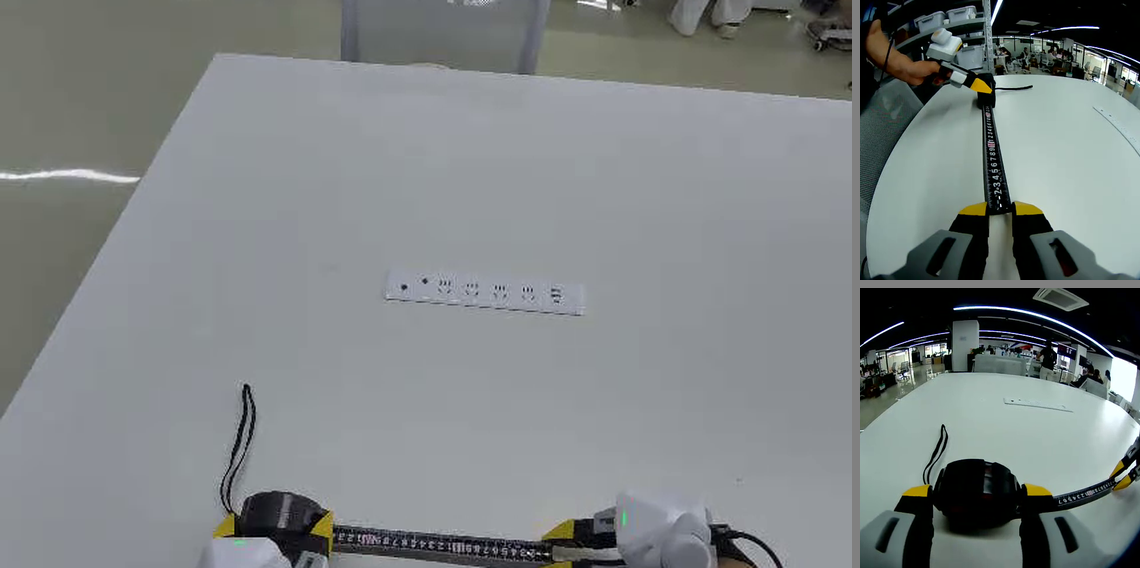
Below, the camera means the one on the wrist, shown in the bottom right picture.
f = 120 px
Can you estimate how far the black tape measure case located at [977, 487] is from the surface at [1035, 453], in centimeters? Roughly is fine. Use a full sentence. The distance separating the surface at [1035, 453] and the black tape measure case located at [977, 487] is roughly 18 cm.
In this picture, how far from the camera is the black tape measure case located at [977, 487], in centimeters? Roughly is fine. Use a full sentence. From where the picture was taken, the black tape measure case located at [977, 487] is about 8 cm away.
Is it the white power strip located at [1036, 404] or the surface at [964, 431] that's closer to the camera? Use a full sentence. Of the white power strip located at [1036, 404] and the surface at [964, 431], the lower depth value goes to the surface at [964, 431].
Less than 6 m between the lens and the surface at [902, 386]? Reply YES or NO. YES
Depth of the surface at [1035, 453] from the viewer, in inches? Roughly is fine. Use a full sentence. Relative to the camera, the surface at [1035, 453] sits at a depth of 9 in.
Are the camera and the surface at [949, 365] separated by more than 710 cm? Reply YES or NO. NO
